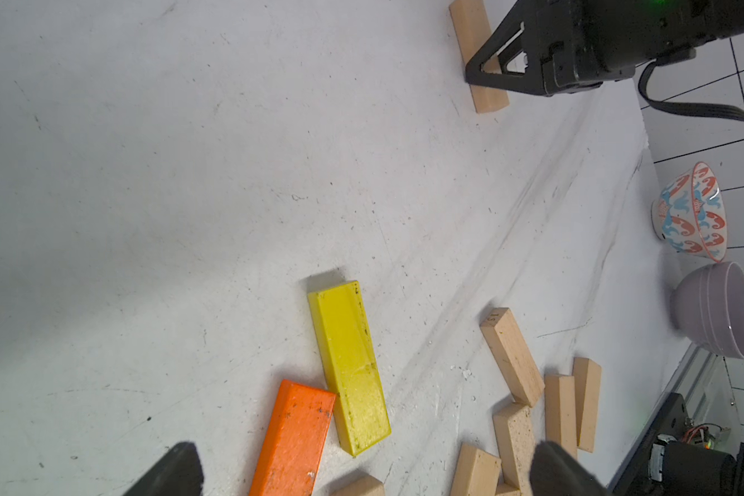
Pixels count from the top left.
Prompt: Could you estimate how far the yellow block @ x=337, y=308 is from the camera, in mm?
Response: 215 millimeters.

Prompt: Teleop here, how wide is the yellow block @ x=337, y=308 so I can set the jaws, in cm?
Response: 3.1 centimeters.

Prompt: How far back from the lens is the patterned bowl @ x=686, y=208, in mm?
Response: 453 millimeters.

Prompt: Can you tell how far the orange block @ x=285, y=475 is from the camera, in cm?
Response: 18.8 centimeters.

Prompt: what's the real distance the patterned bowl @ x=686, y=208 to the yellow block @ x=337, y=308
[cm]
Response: 47.8 centimeters.

